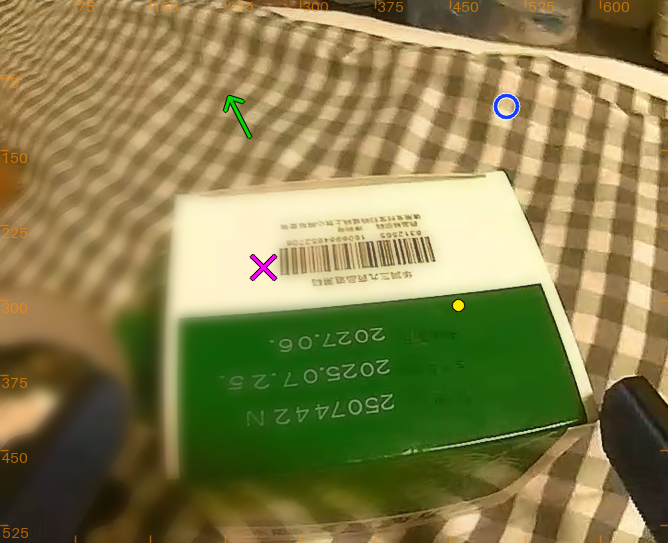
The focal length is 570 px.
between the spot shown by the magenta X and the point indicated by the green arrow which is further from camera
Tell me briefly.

That would be the point indicated by the green arrow.

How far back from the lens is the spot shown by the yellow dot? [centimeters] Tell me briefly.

Around 11.8 cm.

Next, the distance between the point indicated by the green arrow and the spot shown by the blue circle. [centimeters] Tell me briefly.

Close to 15.2 cm.

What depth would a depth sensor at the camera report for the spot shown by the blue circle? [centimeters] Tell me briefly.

25.1 cm.

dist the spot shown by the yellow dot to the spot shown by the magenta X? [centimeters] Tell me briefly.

My estimate is 4.3 cm.

